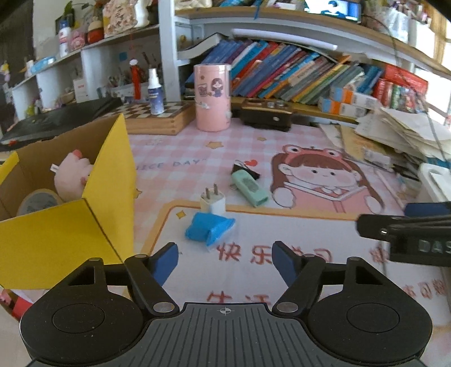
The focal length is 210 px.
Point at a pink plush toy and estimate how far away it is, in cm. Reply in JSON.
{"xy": [74, 175], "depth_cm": 24.0}
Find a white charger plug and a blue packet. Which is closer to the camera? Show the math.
White charger plug: at (213, 202), depth ≈ 25.8 cm
Blue packet: at (209, 230), depth ≈ 22.8 cm
Comparison: 22.8 < 25.8
Answer: blue packet
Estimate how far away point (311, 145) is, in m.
0.445
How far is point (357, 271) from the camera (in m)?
0.079
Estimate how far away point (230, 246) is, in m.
0.239
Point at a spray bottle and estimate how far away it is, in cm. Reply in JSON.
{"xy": [156, 93], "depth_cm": 44.0}
